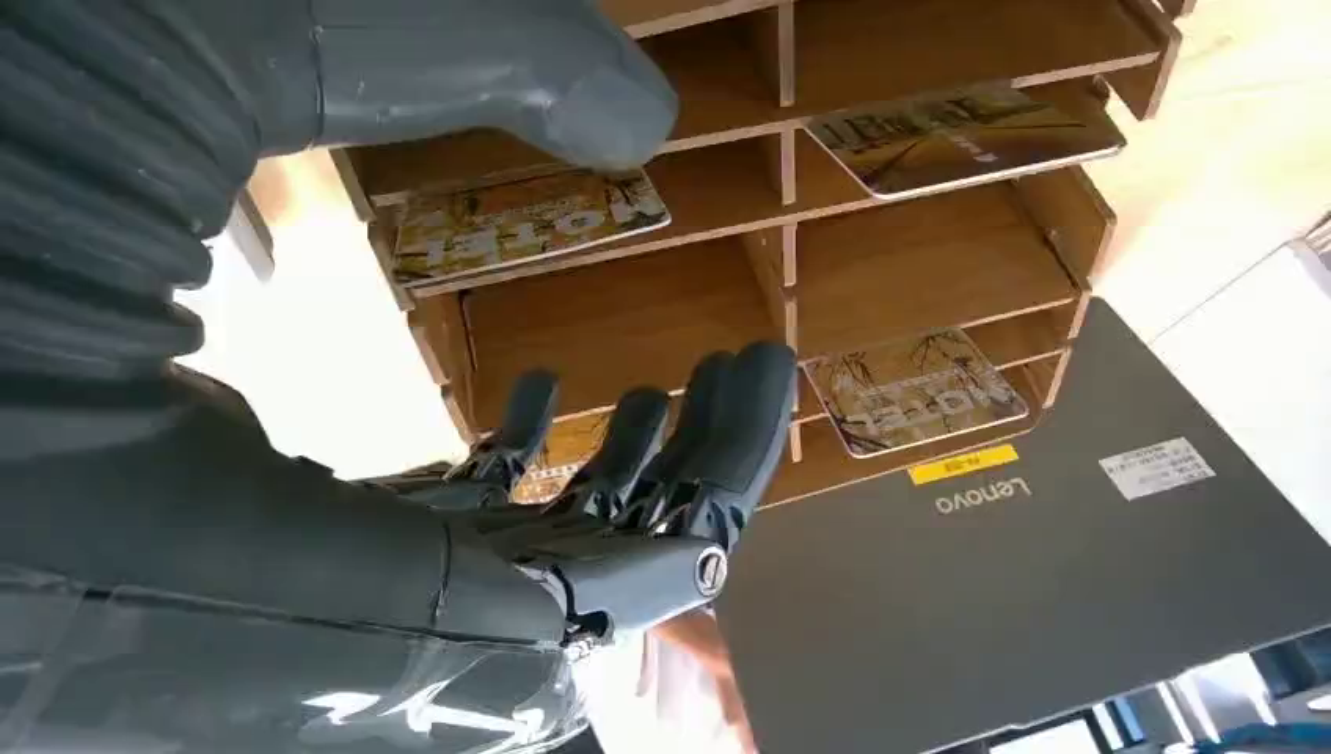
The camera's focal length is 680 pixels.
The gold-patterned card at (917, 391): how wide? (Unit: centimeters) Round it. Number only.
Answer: 5
